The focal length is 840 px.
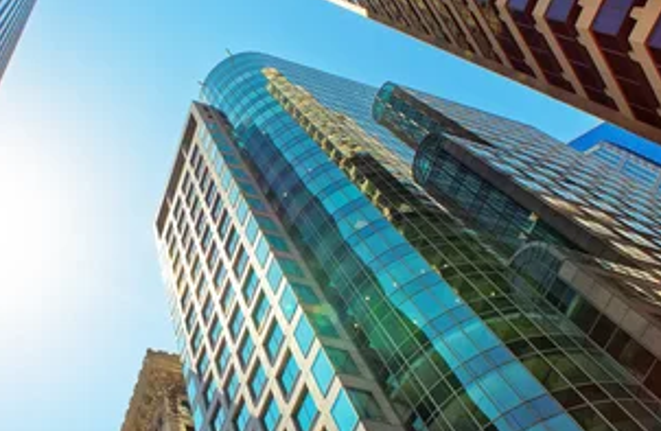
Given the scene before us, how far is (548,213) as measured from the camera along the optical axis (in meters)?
62.4

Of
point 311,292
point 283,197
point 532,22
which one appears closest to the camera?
point 532,22

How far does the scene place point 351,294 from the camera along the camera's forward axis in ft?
170

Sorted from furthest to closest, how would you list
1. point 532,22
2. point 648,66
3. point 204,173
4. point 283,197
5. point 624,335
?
1. point 204,173
2. point 283,197
3. point 624,335
4. point 532,22
5. point 648,66

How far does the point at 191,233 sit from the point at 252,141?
10.1 metres

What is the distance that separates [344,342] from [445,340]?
24.6 ft

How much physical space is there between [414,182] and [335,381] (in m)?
26.4

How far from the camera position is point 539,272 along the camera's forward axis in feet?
172

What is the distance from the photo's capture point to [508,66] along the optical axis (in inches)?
1726

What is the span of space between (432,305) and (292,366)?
9.58 metres

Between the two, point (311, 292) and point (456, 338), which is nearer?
point (456, 338)

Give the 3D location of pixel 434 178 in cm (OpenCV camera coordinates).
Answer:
(809, -288, 6973)

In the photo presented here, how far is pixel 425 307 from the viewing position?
45160 millimetres

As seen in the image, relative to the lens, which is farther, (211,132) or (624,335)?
(211,132)

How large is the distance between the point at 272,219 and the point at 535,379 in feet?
94.7

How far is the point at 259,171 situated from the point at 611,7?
140ft

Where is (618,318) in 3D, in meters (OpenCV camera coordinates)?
(14.13, 5.21, 44.32)

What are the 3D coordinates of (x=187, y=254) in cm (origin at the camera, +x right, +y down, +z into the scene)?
(-1326, 364, 7694)

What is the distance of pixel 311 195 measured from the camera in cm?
6077

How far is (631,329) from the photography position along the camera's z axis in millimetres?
43156

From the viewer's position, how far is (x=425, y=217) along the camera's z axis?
55.6m

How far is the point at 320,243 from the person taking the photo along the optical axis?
5702 cm

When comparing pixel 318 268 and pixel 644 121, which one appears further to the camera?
pixel 318 268
